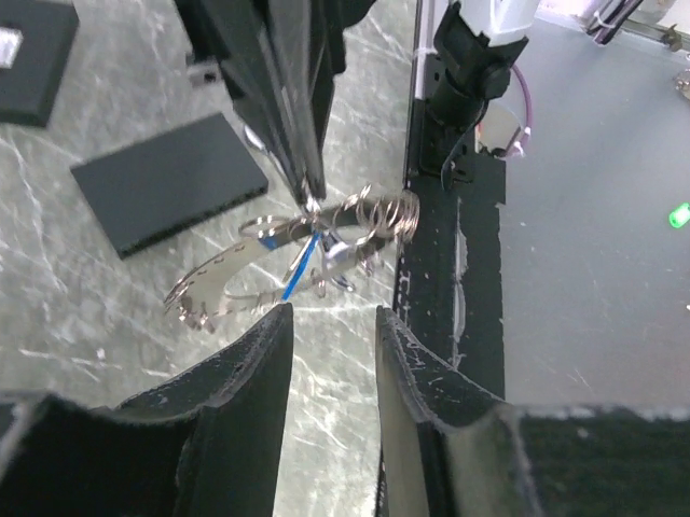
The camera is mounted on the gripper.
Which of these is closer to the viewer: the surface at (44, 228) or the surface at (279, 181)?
The surface at (44, 228).
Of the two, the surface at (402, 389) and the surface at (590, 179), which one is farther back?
The surface at (590, 179).
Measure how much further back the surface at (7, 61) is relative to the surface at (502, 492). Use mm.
About 441 millimetres.
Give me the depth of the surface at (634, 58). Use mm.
About 738 millimetres.
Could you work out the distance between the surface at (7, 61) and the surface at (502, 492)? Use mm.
About 607 millimetres.
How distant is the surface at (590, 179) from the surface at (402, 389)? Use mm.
About 619 millimetres.
